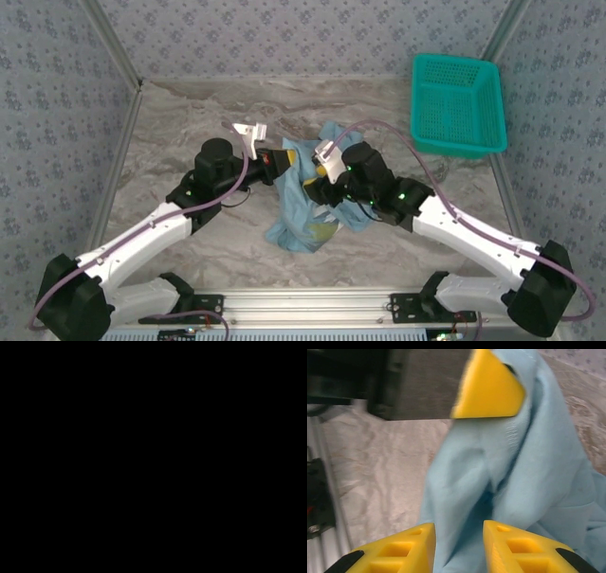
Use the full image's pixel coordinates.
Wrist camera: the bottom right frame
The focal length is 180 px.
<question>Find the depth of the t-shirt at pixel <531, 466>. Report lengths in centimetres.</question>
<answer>10.6 centimetres.</answer>
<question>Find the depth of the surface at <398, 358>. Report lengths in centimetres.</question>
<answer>8.9 centimetres.</answer>
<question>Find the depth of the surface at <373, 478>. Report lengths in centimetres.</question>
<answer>40.2 centimetres.</answer>
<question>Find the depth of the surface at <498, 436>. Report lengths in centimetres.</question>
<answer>10.7 centimetres.</answer>
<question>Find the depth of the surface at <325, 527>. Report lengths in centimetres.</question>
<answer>34.4 centimetres.</answer>
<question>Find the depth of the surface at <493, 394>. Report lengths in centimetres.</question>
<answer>8.8 centimetres.</answer>
